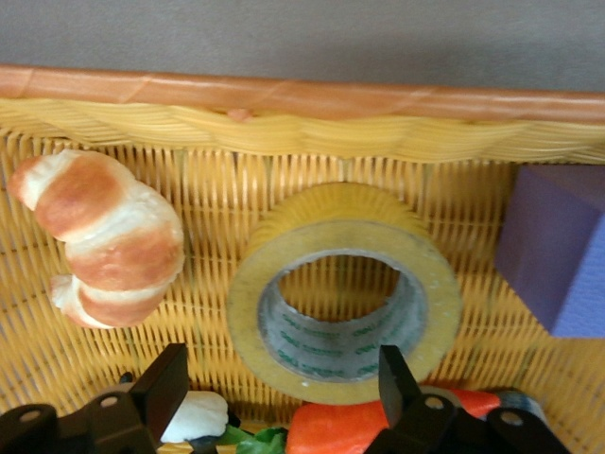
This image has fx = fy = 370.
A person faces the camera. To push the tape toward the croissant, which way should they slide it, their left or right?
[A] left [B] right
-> [B] right
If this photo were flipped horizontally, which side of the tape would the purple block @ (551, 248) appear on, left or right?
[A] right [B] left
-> [B] left
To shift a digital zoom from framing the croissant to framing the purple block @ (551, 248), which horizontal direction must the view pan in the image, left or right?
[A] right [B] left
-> [A] right
